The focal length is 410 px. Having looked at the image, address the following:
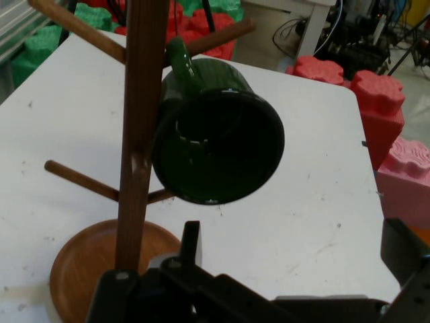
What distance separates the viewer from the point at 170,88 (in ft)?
0.94

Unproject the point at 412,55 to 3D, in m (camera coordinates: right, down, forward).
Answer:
(1.146, -0.612, 2.391)

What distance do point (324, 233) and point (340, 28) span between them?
1.74 metres

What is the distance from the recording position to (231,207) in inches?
21.86

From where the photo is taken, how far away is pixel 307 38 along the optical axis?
139.3 cm

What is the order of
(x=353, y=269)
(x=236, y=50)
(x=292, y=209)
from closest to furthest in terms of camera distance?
(x=353, y=269)
(x=292, y=209)
(x=236, y=50)

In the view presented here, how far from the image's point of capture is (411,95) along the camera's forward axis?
7.316 ft

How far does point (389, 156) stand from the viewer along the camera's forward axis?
1.08 m

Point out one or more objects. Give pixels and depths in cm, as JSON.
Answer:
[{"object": "green mug", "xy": [218, 138], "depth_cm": 35.2}]

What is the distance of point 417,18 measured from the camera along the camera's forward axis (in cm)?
299.4

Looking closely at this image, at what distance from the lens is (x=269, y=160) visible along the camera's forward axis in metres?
0.29

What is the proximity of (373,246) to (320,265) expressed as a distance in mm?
90

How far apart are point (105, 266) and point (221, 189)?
20.3cm

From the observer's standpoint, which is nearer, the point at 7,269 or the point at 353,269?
the point at 7,269

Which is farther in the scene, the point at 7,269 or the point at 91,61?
the point at 91,61

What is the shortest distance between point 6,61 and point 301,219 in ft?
2.48

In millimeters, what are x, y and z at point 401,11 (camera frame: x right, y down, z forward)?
(1208, -972, 2654)

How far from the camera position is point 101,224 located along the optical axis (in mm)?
470
